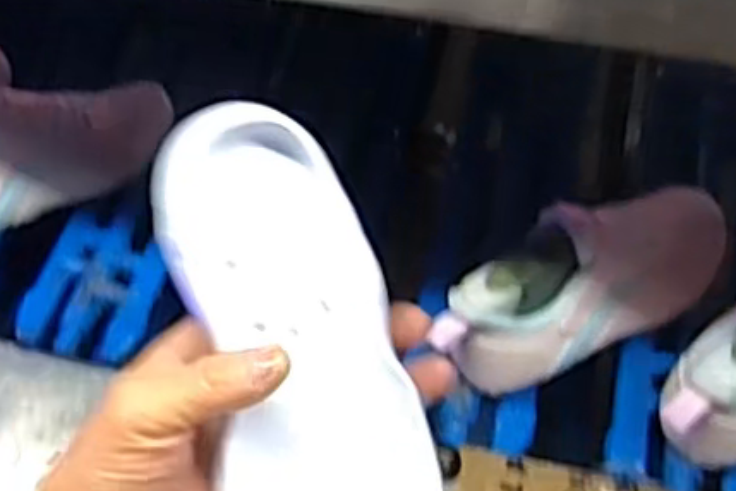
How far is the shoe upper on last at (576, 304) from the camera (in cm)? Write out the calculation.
Edge pixels: (429, 349), (720, 208)
Actual size ≈ 21.3 cm
Size in pixels = sqrt((720 - 429)^2 + (349 - 208)^2) = 323 px
Focal length ≈ 1020 px
Distance from the camera = focal length * actual size / size in pixels = 1020 * 21.3 / 323 = 67.3 cm
